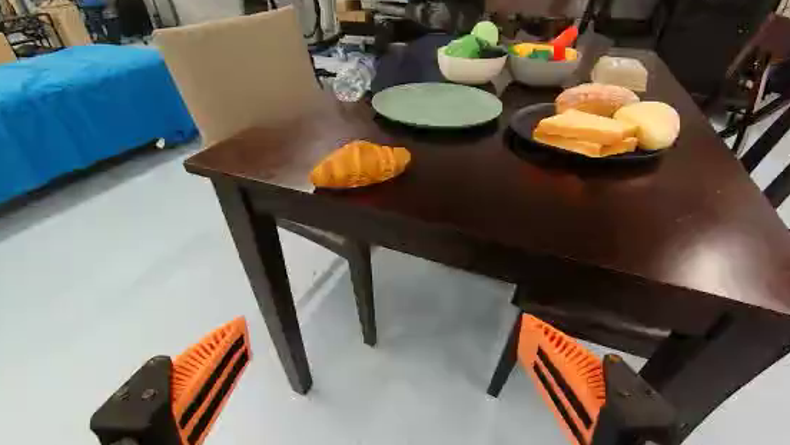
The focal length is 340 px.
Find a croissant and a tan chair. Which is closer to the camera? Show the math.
Croissant: at (361, 165), depth: about 43.9 cm
Tan chair: at (235, 73), depth: about 94.0 cm
Depths: 43.9 < 94.0
Closer to the camera: croissant
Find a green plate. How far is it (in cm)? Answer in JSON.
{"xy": [437, 103], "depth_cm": 70.6}
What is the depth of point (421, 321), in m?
1.14
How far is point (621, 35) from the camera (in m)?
2.89
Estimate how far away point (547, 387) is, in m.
0.15
